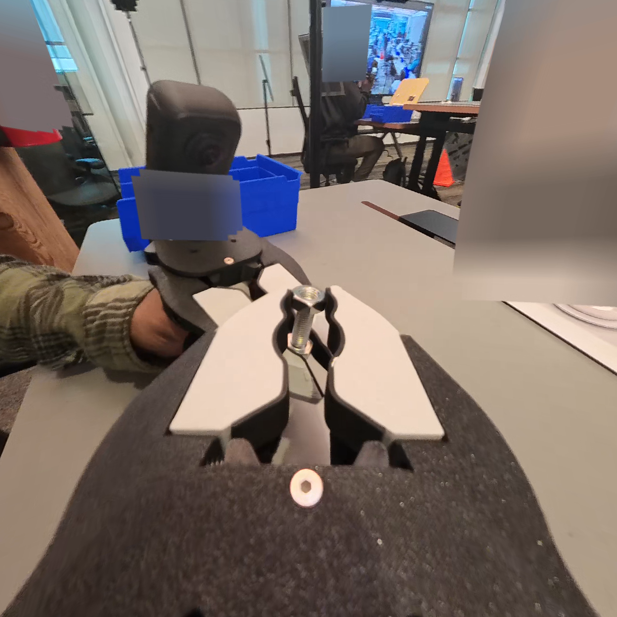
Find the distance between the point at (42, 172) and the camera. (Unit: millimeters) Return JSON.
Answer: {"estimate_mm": 1754}
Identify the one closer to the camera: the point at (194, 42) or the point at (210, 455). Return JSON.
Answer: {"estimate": "point at (210, 455)"}
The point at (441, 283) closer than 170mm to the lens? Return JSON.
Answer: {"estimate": false}
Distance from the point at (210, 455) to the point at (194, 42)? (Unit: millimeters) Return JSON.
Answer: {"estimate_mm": 5419}
